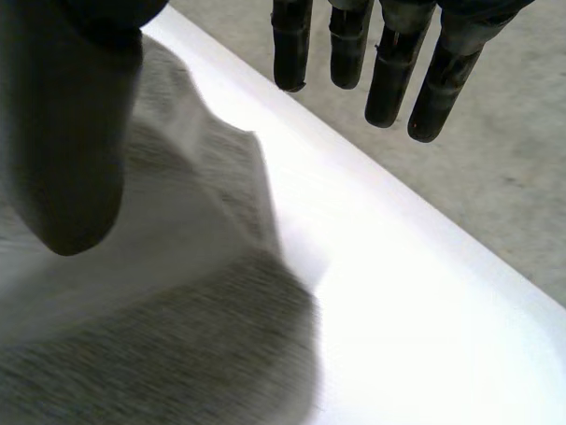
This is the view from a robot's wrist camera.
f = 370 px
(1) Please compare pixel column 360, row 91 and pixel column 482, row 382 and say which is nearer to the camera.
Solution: pixel column 482, row 382
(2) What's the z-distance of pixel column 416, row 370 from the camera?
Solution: 0.249 m
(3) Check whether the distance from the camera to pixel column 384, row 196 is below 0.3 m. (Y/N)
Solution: N
